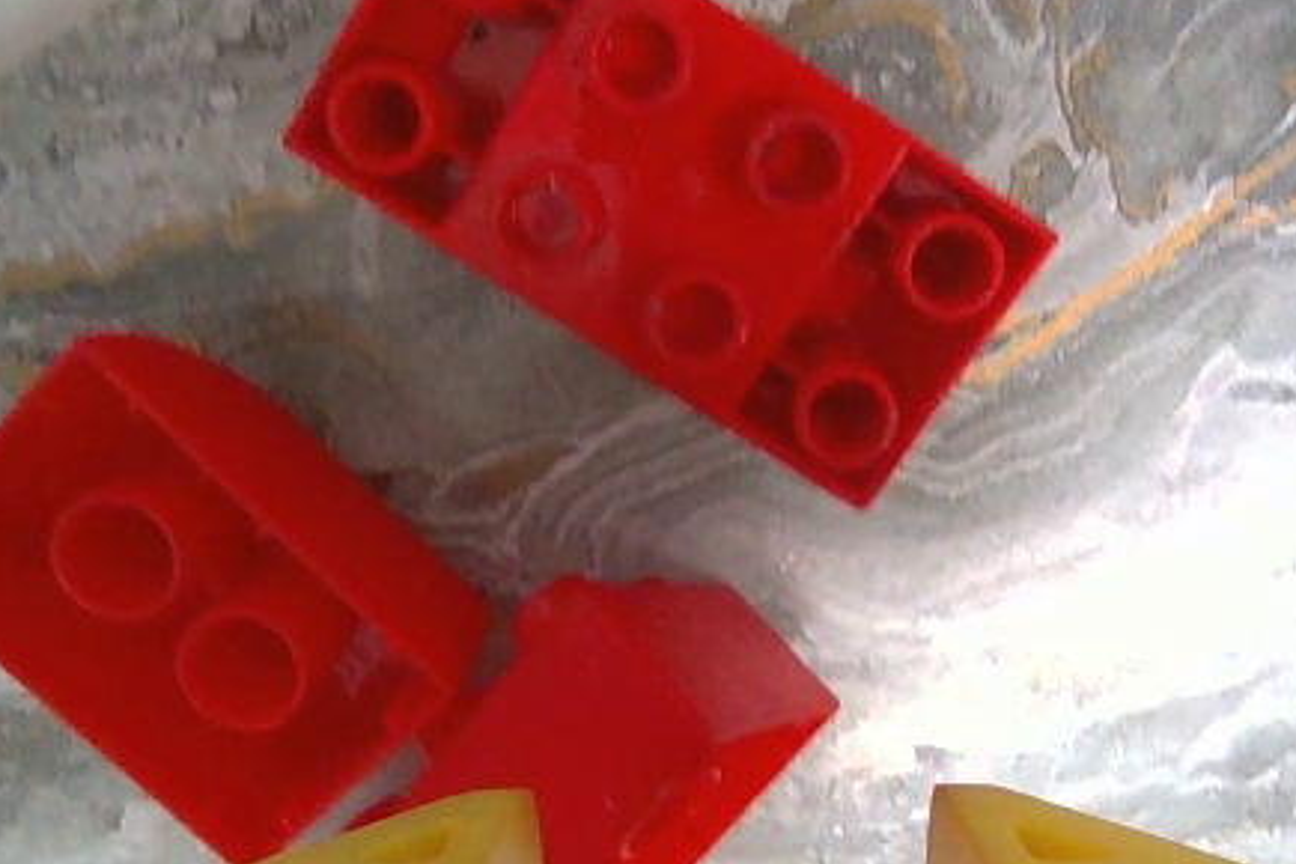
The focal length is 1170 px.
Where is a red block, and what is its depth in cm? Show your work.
Pixel: (528, 93)
Edge pixels: (566, 324), (758, 33)
Size in pixels = sqrt((758 - 566)^2 + (324 - 33)^2) = 349 px
Physical size: about 3.1 cm
Distance from the camera = focal length * physical size / size in pixels = 1170 * 3.1 / 349 = 10.4 cm
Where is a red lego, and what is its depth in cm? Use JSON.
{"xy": [648, 710], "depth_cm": 10.3}
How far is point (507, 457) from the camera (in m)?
0.13
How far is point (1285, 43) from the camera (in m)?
0.12
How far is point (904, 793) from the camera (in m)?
0.14
